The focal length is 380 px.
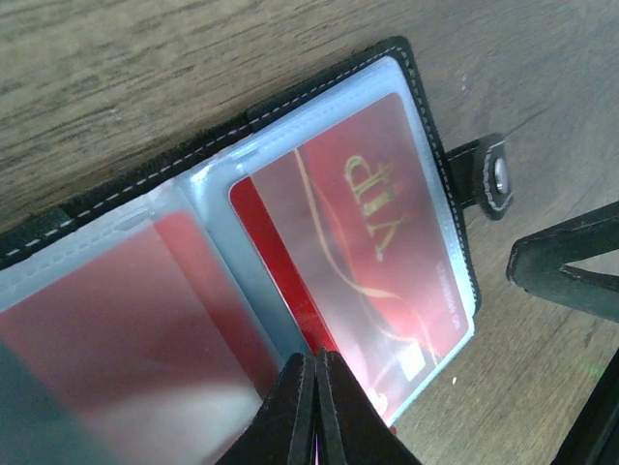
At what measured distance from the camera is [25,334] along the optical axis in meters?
0.062

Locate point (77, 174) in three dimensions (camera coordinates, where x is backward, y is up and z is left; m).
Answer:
(-0.072, 0.012, 0.046)

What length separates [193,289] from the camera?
77 mm

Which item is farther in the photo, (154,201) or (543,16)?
(543,16)

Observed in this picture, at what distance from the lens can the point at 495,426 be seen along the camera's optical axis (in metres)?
0.178

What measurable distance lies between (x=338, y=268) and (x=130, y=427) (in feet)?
0.183

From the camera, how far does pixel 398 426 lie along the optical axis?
0.137 metres

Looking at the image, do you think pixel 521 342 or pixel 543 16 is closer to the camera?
pixel 543 16

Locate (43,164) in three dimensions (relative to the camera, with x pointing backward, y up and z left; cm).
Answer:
(-6.9, 1.3, 5.0)

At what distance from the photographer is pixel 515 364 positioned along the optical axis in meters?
0.181

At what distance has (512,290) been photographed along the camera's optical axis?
17.1 cm

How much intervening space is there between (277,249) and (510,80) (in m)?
0.126

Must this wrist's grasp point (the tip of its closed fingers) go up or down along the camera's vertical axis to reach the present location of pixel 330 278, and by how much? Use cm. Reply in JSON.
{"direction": "up", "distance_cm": 2.4}

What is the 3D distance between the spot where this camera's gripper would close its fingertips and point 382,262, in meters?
0.034

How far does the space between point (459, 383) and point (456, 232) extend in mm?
72

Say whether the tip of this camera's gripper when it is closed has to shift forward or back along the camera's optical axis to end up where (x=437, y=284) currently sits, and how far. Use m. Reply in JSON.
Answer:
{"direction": "forward", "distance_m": 0.023}

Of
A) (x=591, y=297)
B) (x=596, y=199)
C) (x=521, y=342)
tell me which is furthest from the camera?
(x=596, y=199)

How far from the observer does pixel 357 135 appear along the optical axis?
0.093 metres

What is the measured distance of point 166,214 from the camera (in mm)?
73

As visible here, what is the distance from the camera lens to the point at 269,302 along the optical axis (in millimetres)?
87

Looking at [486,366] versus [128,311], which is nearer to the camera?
[128,311]

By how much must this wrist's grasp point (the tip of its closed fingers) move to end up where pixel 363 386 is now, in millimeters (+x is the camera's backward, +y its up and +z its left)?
(-12, -8, -13)

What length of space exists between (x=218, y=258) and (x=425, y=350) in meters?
0.075

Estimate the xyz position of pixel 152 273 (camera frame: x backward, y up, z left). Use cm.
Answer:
(-7.2, -0.7, 3.1)

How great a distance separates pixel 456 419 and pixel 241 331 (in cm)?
12.0

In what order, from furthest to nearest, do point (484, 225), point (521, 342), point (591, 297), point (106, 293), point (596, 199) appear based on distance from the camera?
point (596, 199)
point (521, 342)
point (484, 225)
point (591, 297)
point (106, 293)

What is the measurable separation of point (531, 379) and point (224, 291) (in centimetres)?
18.3
